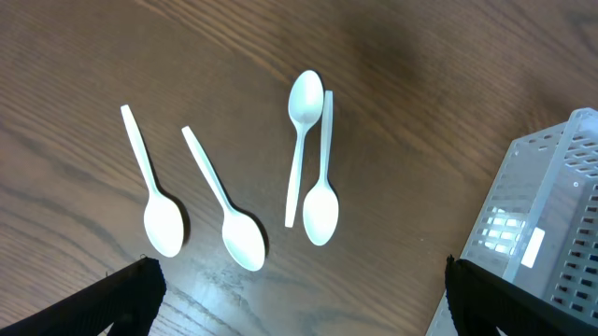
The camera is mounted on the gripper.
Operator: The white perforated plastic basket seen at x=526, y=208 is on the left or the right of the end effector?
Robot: Right.
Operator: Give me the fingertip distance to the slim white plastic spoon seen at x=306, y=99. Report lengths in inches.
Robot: Approximately 10.1 inches.
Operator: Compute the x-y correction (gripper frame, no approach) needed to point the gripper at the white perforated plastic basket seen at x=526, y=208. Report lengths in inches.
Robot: 8.0 inches right and 3.1 inches down.
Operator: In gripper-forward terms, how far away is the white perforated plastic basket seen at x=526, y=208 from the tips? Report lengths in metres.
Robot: Approximately 0.155 metres.
